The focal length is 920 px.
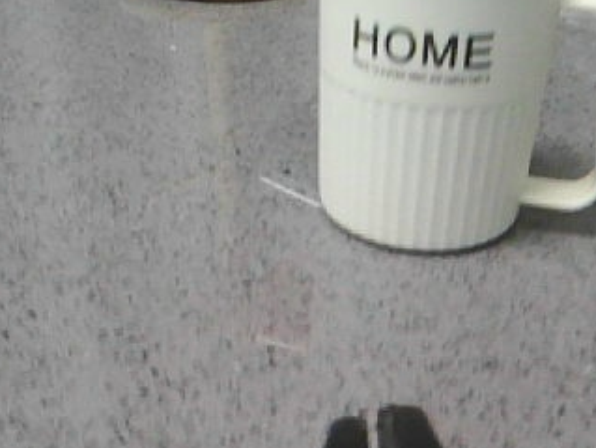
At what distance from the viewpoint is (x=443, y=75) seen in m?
0.29

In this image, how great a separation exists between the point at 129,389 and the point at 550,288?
14.1 centimetres

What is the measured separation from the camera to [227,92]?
0.44 meters

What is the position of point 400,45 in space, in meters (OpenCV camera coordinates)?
(0.032, -0.055, 0.284)

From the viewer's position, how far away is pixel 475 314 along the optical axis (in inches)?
11.37

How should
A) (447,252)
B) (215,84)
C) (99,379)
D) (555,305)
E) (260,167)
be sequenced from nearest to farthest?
(99,379) → (555,305) → (447,252) → (260,167) → (215,84)

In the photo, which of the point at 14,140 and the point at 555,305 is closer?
the point at 555,305

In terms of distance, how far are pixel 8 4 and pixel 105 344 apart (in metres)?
0.34

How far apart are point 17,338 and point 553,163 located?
230 millimetres

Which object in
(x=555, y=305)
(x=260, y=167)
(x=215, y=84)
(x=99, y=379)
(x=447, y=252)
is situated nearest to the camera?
(x=99, y=379)

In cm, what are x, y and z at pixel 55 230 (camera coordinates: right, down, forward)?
(-8.3, 0.2, 32.5)

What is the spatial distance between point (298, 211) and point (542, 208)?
0.10 m

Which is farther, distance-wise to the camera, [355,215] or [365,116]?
[355,215]

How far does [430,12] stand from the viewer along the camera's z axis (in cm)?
27.6

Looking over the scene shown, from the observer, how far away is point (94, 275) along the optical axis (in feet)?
0.99

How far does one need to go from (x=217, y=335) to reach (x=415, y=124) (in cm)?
9.2

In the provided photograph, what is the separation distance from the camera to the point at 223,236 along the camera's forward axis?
32.6cm

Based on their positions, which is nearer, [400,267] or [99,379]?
[99,379]

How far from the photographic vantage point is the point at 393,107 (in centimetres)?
29.5

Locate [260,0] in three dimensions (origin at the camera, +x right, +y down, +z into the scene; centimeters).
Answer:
(-2.3, -13.8, 57.4)

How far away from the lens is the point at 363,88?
11.72 inches

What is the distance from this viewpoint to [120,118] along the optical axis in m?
0.41

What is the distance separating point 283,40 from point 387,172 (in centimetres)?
22.5
